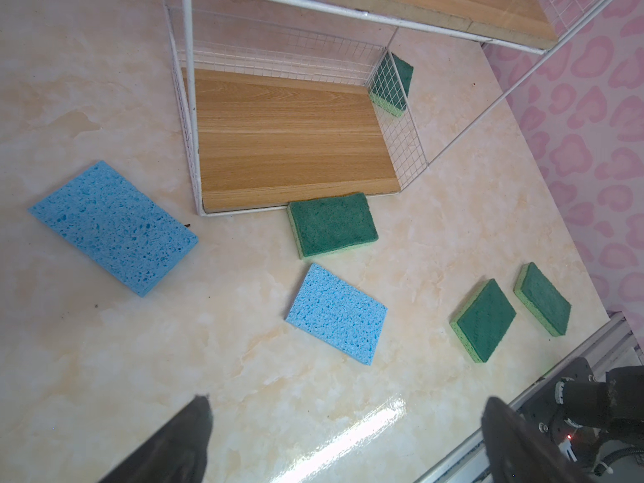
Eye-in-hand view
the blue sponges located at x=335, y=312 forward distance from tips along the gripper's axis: 21.9 cm.
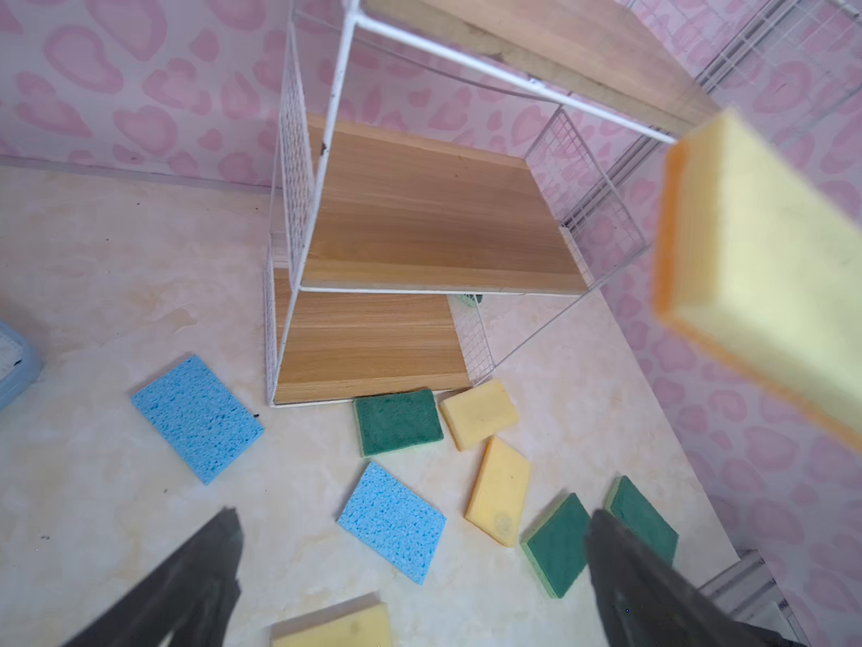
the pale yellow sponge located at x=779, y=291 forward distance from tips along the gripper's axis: 3.2 cm.
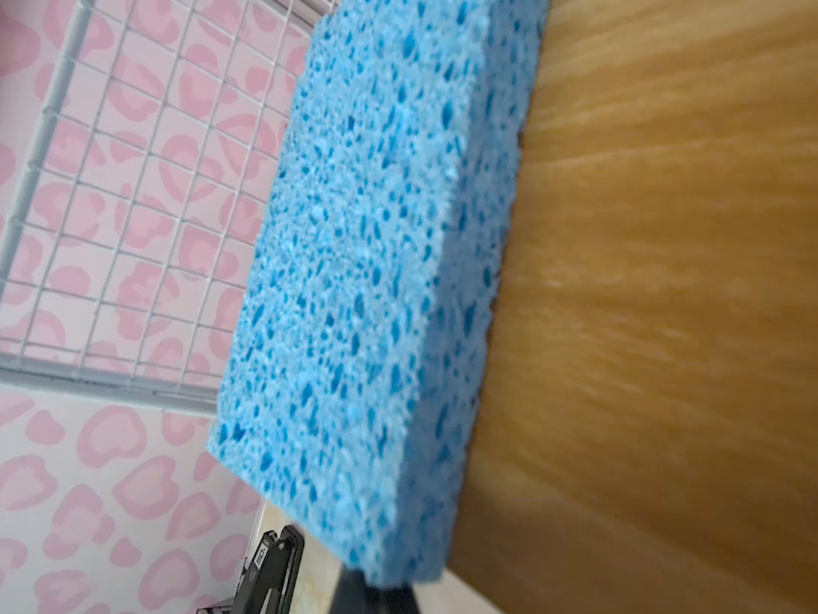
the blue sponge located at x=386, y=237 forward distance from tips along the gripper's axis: 2.4 cm.
